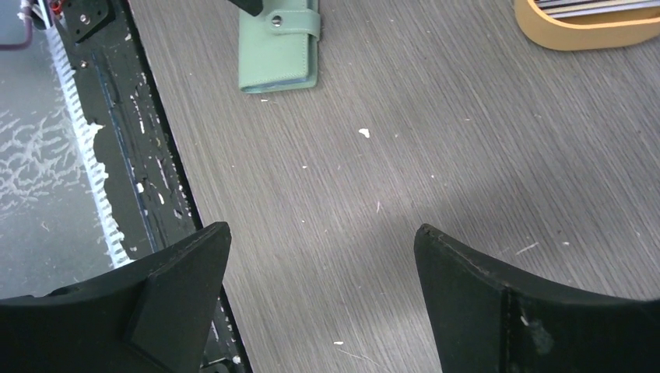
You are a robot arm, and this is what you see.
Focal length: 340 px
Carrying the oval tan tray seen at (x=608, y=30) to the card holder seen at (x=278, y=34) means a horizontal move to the left in the frame.
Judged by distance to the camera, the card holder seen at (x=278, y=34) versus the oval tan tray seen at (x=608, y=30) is farther.
